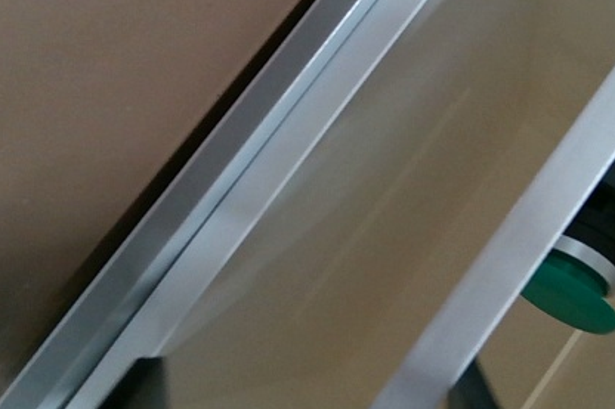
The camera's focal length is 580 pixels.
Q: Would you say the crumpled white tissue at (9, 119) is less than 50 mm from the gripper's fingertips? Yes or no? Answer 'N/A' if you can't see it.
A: N/A
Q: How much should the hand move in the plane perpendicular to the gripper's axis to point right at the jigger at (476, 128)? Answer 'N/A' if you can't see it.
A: N/A
